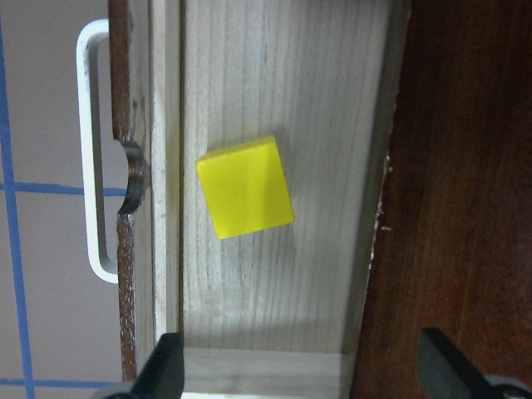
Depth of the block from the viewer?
Estimated at 229 mm.
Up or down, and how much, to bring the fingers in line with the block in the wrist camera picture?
Roughly 61 mm up.
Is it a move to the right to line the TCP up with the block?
Nope
